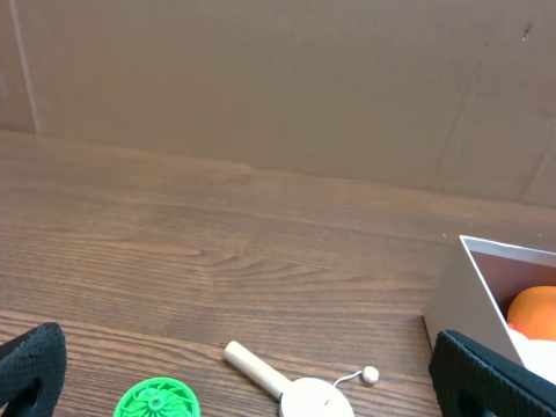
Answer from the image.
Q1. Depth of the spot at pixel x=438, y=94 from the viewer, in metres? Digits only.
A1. 0.555

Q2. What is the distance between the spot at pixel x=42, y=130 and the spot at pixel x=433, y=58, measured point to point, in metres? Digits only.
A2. 0.622

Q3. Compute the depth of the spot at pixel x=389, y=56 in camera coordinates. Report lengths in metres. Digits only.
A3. 0.532

